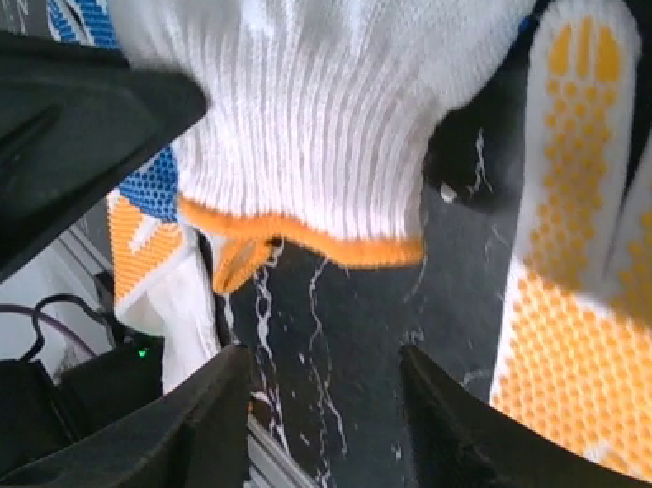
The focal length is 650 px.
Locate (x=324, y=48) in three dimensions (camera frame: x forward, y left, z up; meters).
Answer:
(0.151, 0.000, 0.045)

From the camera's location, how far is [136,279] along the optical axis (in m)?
0.362

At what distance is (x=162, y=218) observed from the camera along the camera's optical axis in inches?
12.12

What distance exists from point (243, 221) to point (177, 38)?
0.051m

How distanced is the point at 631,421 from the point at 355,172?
87 millimetres

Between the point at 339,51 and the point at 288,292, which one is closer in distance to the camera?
the point at 339,51

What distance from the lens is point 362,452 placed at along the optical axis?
0.898ft

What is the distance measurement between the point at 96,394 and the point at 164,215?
164 mm

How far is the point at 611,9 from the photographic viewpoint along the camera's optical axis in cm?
12.1

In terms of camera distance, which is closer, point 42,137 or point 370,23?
point 370,23

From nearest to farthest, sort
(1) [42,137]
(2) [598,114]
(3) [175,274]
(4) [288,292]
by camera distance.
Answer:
(2) [598,114]
(1) [42,137]
(4) [288,292]
(3) [175,274]

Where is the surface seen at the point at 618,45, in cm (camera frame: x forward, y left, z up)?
(12.1, -5.4, 3.7)

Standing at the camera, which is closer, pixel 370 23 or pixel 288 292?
pixel 370 23

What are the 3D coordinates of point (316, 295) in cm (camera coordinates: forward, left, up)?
(25.8, 0.4, -2.1)

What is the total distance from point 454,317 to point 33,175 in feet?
0.412

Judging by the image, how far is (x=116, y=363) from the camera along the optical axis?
1.387 feet

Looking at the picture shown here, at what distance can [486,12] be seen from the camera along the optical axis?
0.136 metres

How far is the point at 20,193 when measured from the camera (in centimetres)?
17.6

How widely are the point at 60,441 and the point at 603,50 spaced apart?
1.191ft

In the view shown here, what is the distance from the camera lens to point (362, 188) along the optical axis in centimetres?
16.3

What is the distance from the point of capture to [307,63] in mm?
154

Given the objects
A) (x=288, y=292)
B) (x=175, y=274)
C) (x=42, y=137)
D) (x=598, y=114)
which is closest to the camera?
(x=598, y=114)

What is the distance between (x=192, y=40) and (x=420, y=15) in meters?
0.056
